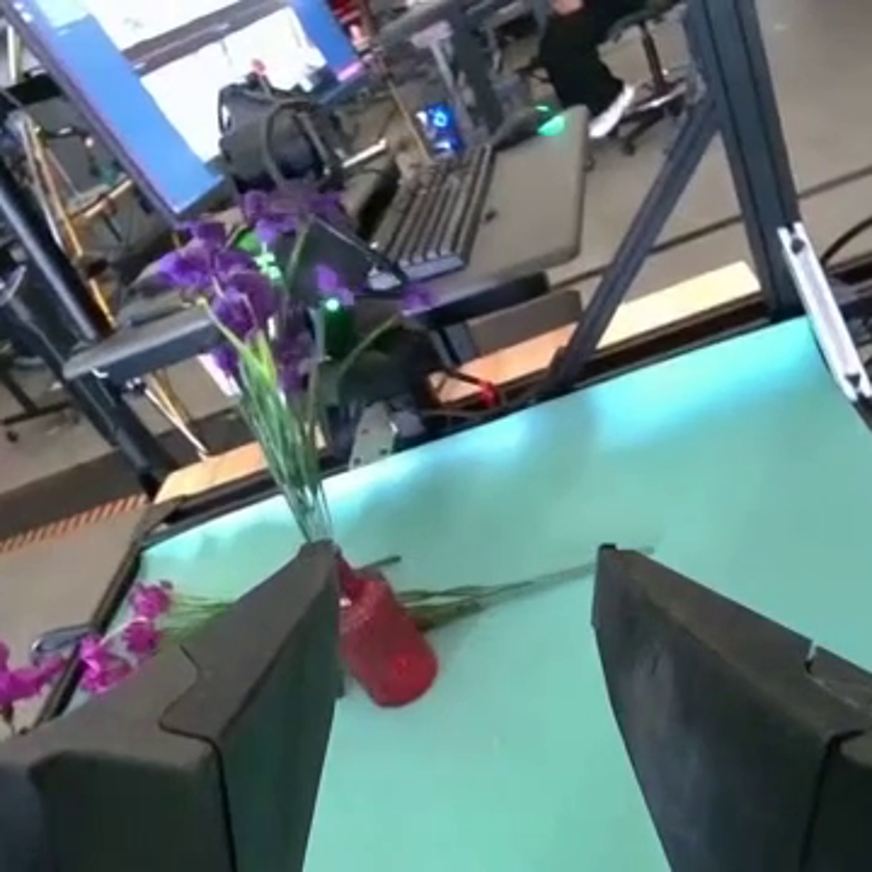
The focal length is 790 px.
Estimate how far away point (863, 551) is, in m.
0.489
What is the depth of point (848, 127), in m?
2.807
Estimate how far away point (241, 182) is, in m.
0.567
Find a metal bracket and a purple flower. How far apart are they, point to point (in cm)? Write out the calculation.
Metal bracket: at (832, 330), depth ≈ 61.2 cm
Purple flower: at (98, 652), depth ≈ 74.7 cm
Difference in the image plane ≈ 69.1 cm
Depth difference = 74.7 − 61.2 = 13.5 cm
Distance = √(difference in the image plane² + depth difference²) = √(69.1² + 13.5²) = 70.4 cm
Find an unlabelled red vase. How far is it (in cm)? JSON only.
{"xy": [383, 645], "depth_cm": 53.6}
